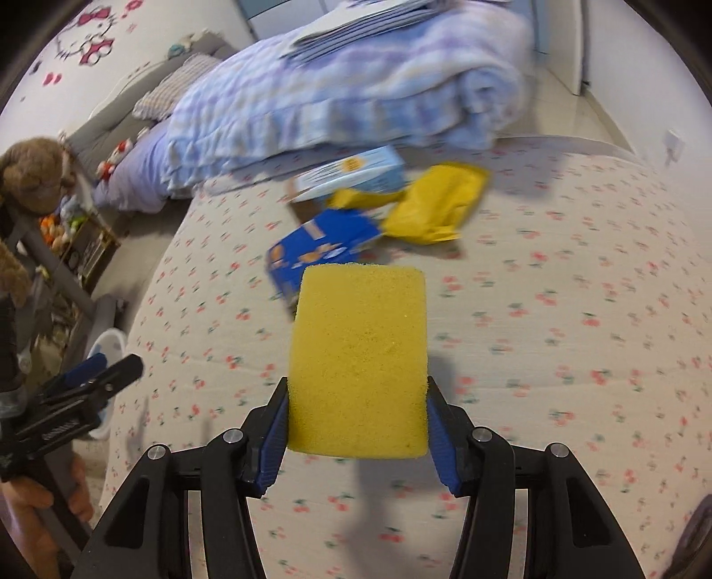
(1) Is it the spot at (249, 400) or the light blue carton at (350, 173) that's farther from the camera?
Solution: The light blue carton at (350, 173), I'd say.
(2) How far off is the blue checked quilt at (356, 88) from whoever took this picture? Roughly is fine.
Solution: Around 215 millimetres.
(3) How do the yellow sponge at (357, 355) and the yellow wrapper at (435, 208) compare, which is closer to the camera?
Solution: Pretty sure it's the yellow sponge.
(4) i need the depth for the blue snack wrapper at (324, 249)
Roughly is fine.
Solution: 219 millimetres, roughly.
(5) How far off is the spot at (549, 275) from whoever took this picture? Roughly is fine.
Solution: Close to 185 millimetres.
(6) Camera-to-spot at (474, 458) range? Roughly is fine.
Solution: That's 69 millimetres.
